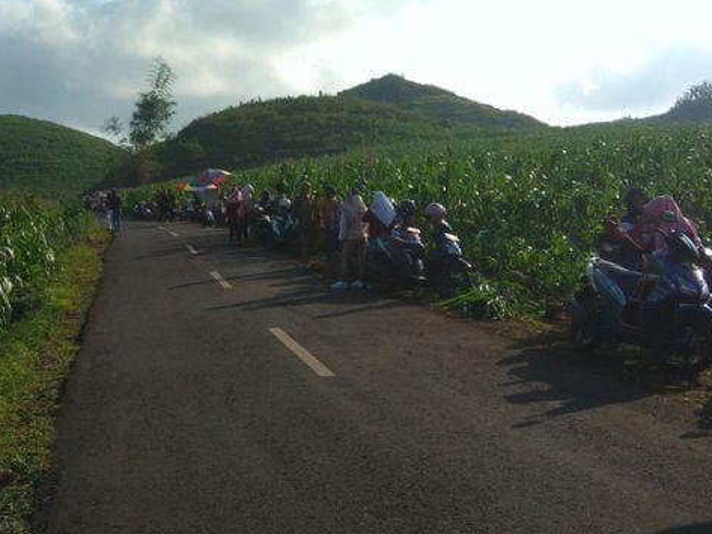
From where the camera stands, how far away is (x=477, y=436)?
723 cm

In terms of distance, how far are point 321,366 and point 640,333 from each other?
3285 millimetres

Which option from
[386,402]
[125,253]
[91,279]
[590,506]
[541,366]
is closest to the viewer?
[590,506]

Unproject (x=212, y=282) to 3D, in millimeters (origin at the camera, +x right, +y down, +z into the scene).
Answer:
(-2811, 294, 18997)

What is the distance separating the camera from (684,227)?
993cm

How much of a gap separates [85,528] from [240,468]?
4.22 ft

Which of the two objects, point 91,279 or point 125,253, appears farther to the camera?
point 125,253

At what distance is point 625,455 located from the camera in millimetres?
6704

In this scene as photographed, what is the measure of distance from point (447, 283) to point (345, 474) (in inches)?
366

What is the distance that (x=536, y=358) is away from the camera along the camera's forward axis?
10.5 meters

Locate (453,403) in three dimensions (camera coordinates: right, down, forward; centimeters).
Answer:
(84, 117, 832)

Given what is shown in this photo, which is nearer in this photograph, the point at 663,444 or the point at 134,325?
the point at 663,444

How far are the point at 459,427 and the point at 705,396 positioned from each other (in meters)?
2.57

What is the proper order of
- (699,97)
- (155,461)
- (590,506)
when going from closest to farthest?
(590,506)
(155,461)
(699,97)

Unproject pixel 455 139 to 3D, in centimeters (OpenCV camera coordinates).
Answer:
(658, -848, 6380)

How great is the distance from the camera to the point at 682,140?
76.3ft

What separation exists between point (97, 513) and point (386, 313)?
8608 millimetres

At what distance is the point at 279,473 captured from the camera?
6.48 metres

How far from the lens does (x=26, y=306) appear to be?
14.8 meters

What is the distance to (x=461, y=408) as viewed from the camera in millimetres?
8161

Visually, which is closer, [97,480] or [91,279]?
[97,480]

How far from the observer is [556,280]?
46.8 feet

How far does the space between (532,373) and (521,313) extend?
13.6ft
